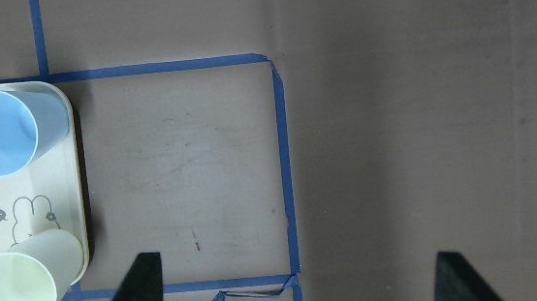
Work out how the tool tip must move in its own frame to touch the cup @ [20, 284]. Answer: left: 26.8 centimeters, down: 16.5 centimeters and forward: 28.0 centimeters
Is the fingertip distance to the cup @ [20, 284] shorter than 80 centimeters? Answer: yep
